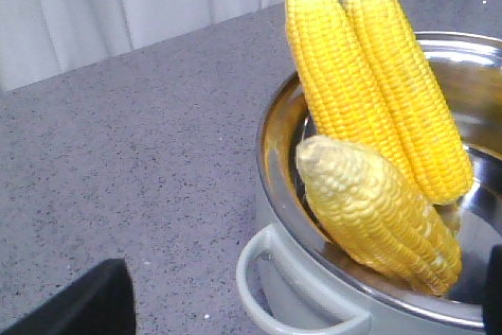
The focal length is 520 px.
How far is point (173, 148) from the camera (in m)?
0.498
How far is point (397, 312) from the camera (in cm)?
23.1
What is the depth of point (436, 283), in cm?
28.4
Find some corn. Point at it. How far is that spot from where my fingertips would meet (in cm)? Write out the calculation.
Where the fingertips would meet: pixel (309, 283), depth ≈ 12.0 cm
Corn: pixel (375, 214), depth ≈ 21.3 cm
Forward = object depth − fingertip depth = 21.3 − 12.0 = 9.3 cm
Right of the fingertips ≈ 2.7 cm
Down from the fingertips ≈ -0.5 cm
Straight-line distance = √(forward² + right² + down²) = √(9.3² + 2.7² + (-0.5)²) = 9.7 cm
